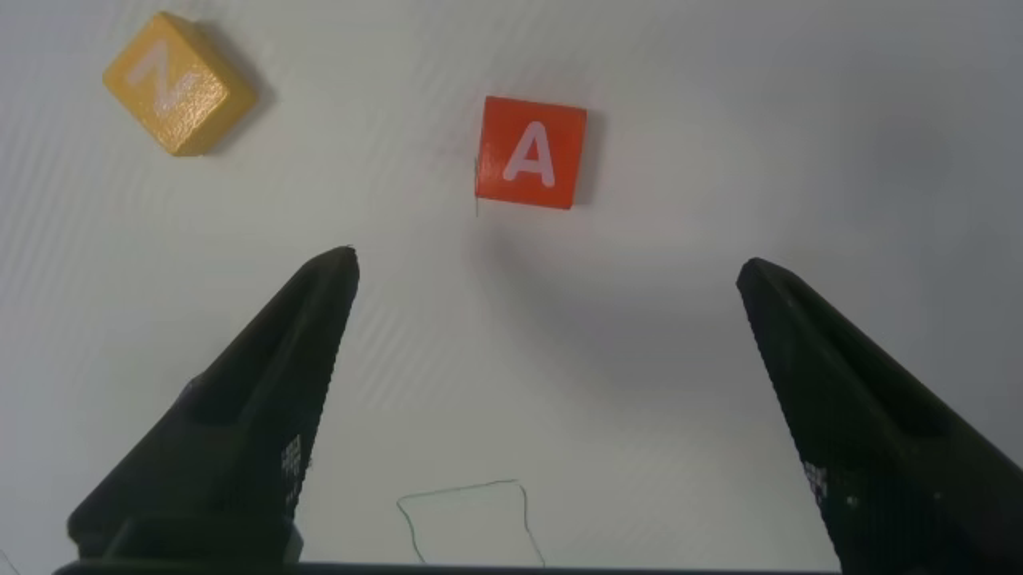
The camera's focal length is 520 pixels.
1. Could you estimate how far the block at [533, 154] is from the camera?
6.0 in
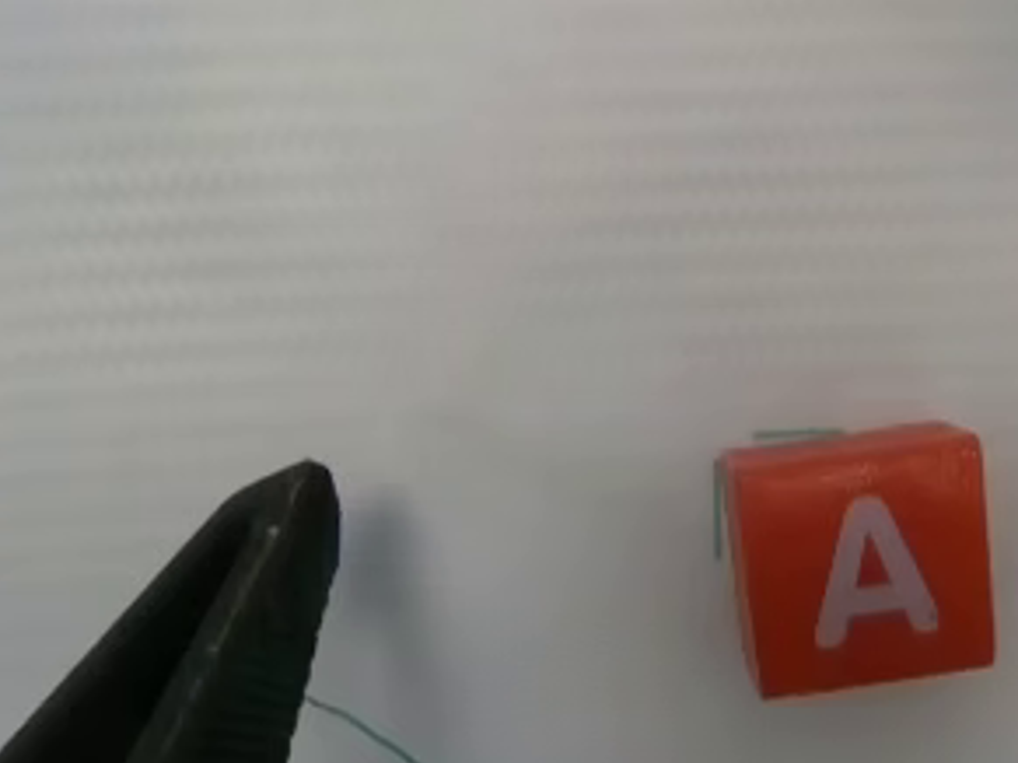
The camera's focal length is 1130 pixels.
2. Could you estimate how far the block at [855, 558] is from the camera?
5.3 in
